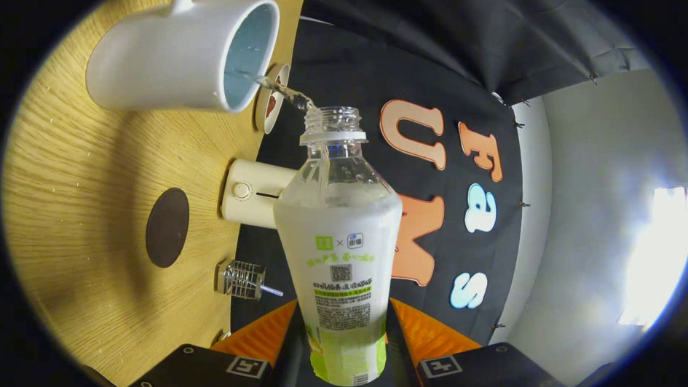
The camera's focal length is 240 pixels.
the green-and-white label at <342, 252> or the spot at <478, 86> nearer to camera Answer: The green-and-white label at <342, 252>.
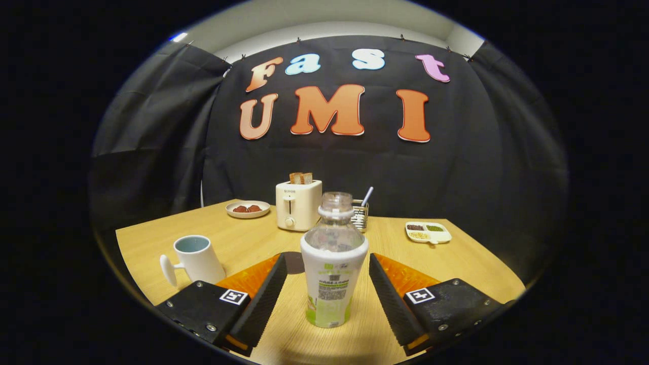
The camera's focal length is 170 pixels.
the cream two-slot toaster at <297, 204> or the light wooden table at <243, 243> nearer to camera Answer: The light wooden table.
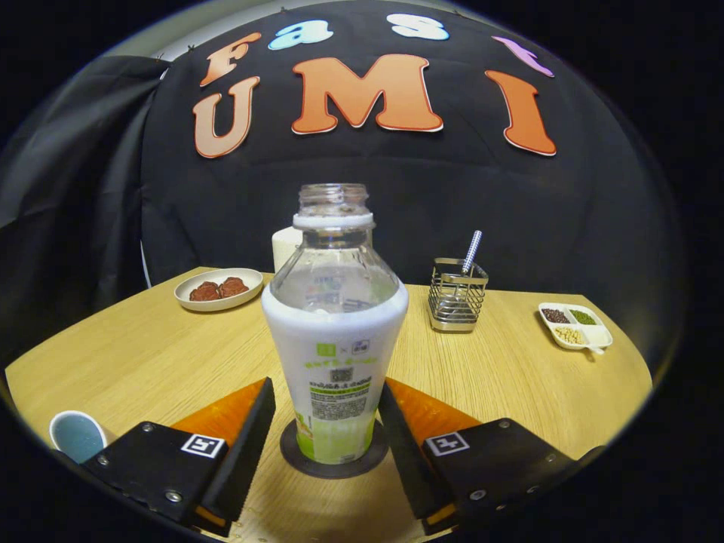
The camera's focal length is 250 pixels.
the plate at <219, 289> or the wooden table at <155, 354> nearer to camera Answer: The wooden table.
